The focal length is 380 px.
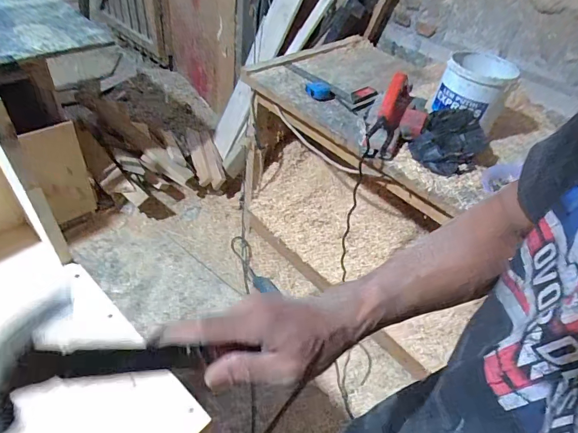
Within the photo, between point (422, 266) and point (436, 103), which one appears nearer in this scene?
point (422, 266)

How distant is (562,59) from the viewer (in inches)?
45.93

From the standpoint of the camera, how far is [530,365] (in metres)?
0.245

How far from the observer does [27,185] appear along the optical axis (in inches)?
19.78

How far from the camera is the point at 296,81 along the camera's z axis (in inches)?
45.64

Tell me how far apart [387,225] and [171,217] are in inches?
37.54

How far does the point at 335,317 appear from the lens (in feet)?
1.087

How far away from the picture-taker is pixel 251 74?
1170 millimetres

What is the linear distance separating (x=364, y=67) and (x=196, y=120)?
1312 millimetres

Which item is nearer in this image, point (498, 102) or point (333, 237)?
point (498, 102)

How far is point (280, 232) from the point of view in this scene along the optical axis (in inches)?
58.78

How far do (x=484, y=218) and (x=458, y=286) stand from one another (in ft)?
0.252

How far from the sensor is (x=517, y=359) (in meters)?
0.251

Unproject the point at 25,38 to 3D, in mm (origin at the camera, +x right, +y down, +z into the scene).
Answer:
(-773, -522, 1123)

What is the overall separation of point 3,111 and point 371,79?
1065 millimetres

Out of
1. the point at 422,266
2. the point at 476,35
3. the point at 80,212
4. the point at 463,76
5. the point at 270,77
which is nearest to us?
the point at 422,266

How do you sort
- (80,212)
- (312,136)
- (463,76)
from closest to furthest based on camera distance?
(463,76) < (312,136) < (80,212)

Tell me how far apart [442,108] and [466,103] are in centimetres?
5.8

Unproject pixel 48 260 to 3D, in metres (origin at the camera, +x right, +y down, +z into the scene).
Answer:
(-0.380, 0.069, 0.603)

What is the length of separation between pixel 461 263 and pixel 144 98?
2.122 m

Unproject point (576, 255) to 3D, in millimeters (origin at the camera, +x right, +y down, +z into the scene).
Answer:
(177, 24, 235)

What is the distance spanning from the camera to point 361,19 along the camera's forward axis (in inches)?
60.41
